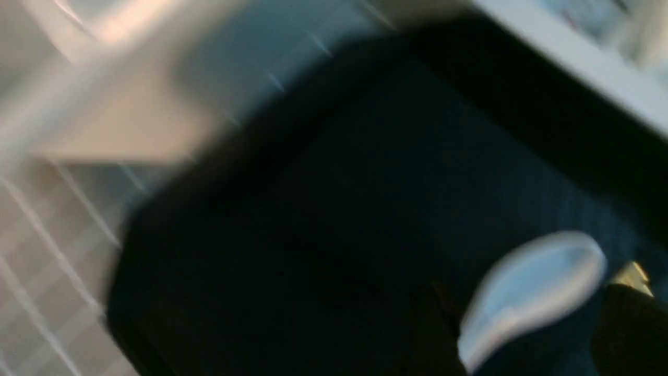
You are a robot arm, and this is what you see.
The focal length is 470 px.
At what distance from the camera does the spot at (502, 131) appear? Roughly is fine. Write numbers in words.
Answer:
twenty-seven centimetres
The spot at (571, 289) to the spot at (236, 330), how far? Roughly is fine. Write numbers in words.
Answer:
twenty centimetres
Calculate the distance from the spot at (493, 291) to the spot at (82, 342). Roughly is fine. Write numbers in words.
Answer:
twenty-seven centimetres
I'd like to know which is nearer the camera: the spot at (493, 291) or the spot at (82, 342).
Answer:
the spot at (493, 291)
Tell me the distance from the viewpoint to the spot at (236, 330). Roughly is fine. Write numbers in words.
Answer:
thirty centimetres
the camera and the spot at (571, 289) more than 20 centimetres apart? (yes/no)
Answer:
yes
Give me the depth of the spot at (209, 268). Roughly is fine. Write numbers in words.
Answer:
thirty centimetres
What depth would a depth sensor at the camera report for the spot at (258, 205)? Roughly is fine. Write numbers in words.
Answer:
thirty centimetres
